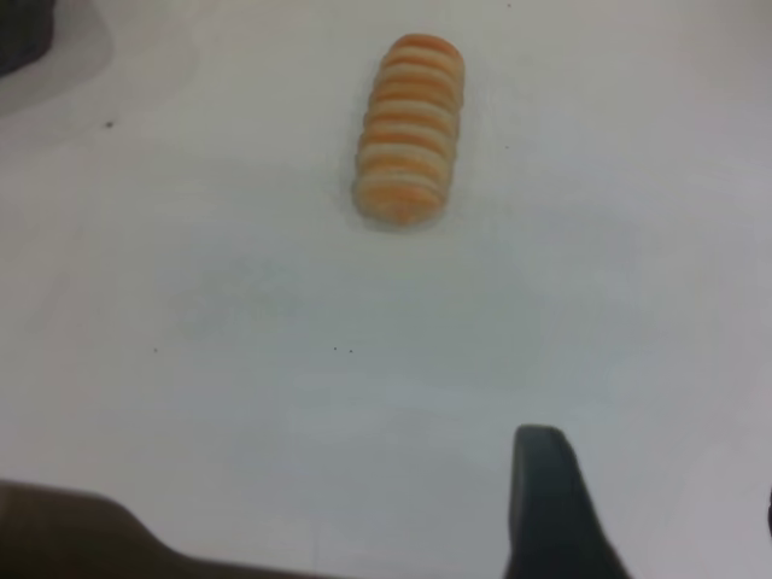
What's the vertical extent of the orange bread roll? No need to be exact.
4 cm
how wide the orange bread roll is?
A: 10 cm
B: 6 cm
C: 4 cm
B
